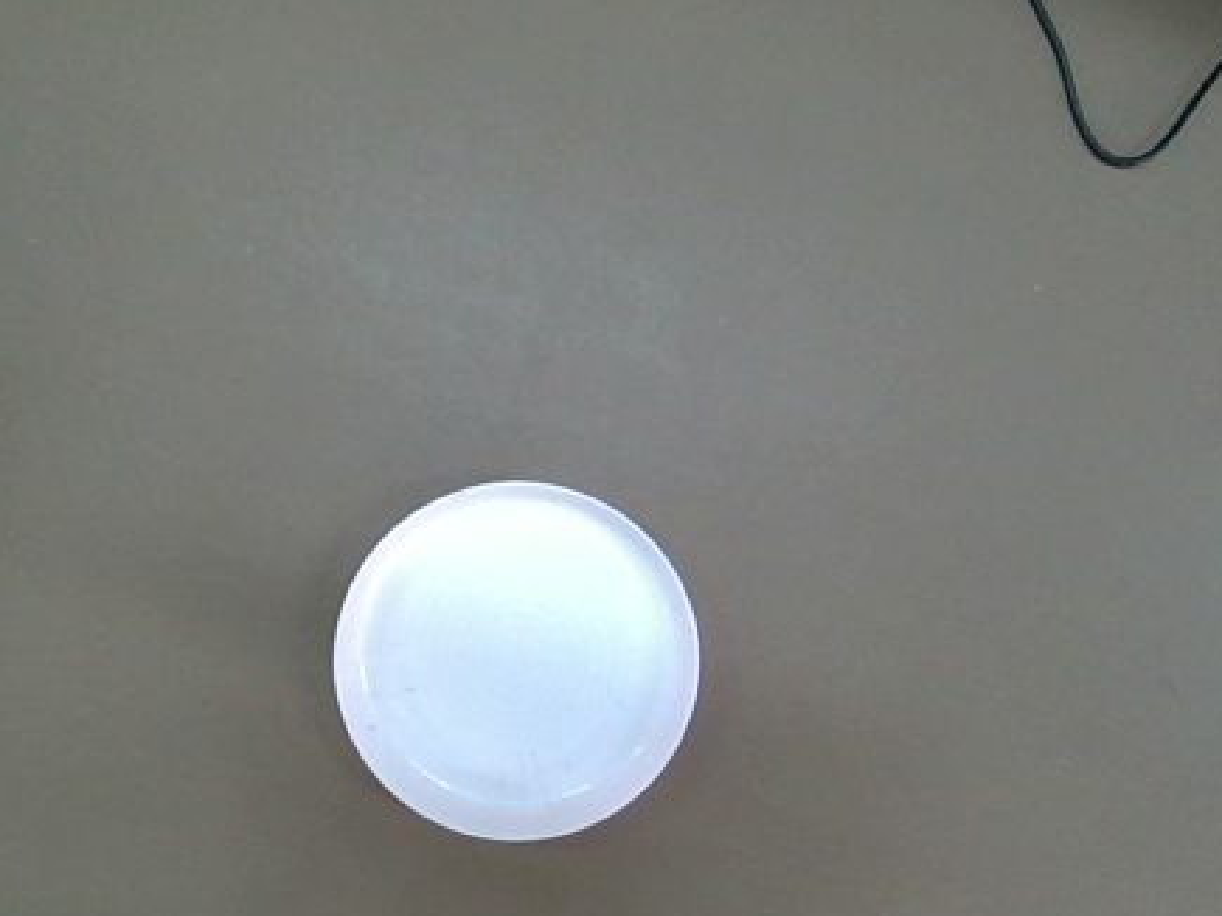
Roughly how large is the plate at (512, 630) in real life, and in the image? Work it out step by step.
True span: about 18.4 cm
Edges: (335, 660), (698, 660)
Span in pixels = 698 - 335 = 363 px
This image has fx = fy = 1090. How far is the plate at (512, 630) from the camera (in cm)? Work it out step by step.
Distance from the camera = focal length * true span / span in pixels = 1090 * 18.4 / 363 = 55.3 cm
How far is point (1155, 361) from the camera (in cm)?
54.7
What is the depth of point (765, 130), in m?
0.534
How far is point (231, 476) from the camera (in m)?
0.555
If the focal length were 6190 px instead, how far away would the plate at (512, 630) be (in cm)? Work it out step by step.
Distance from the camera = focal length * true span / span in pixels = 6190 * 18.4 / 363 = 313.8 cm
